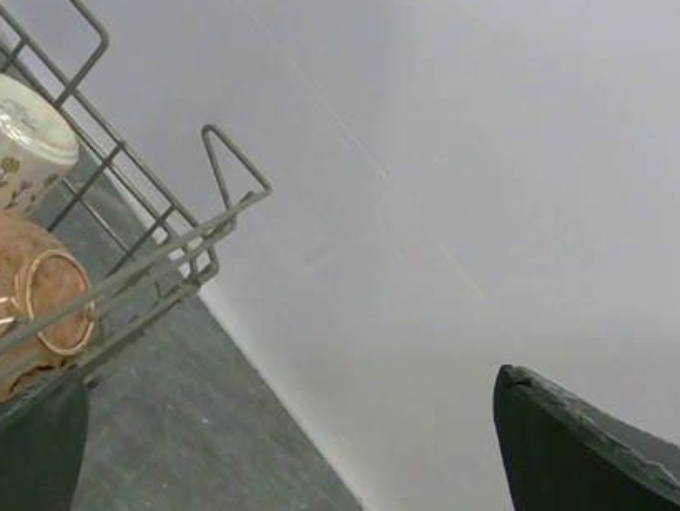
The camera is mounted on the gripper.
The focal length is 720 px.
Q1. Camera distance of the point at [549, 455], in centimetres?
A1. 11.8 cm

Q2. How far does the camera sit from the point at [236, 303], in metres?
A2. 0.797 m

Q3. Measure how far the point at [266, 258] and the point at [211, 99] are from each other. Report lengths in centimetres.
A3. 18.1 cm

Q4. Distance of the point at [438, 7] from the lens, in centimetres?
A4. 69.3 cm

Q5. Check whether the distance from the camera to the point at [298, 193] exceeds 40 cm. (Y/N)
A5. Y

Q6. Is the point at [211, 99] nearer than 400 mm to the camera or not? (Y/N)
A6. N

